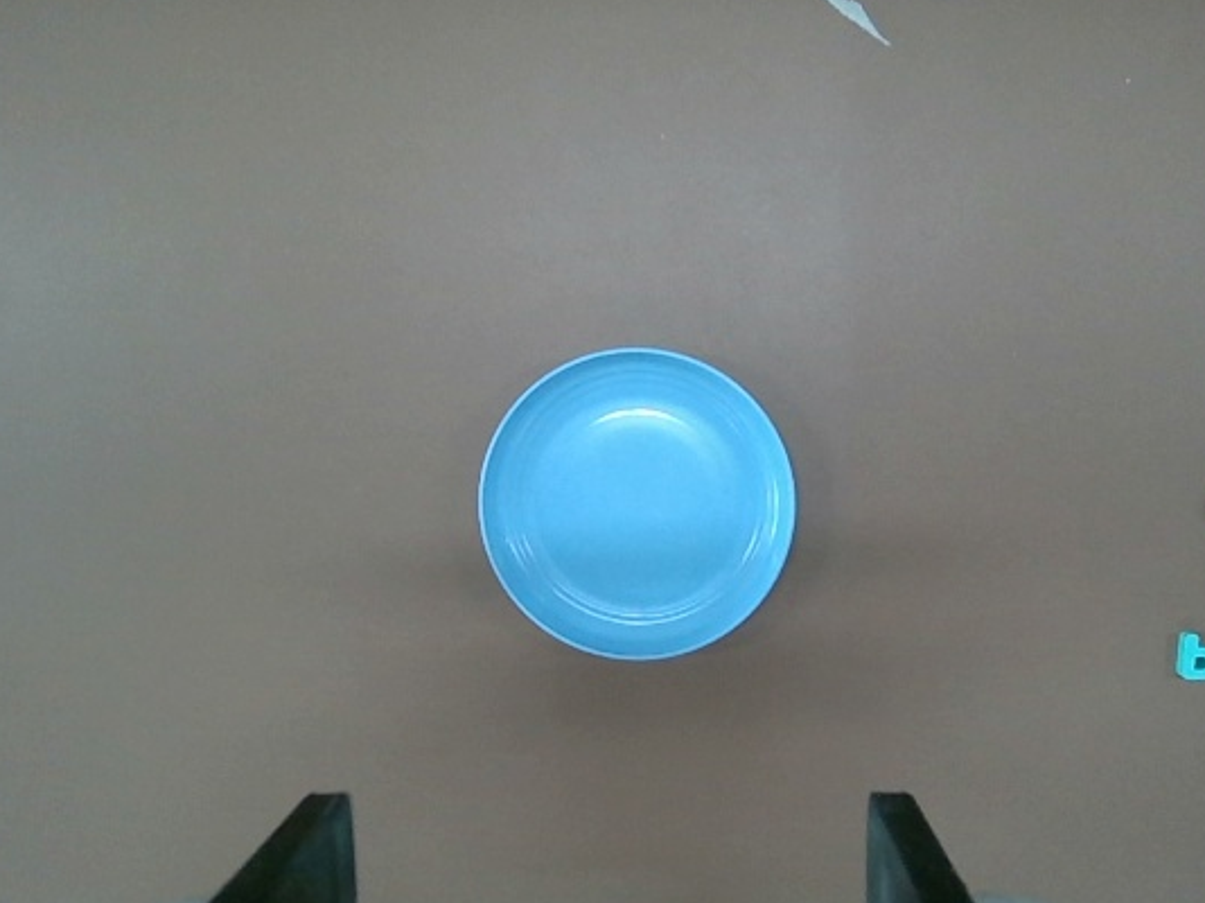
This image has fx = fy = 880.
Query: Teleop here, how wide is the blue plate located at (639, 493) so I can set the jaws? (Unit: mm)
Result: Something like 195 millimeters.
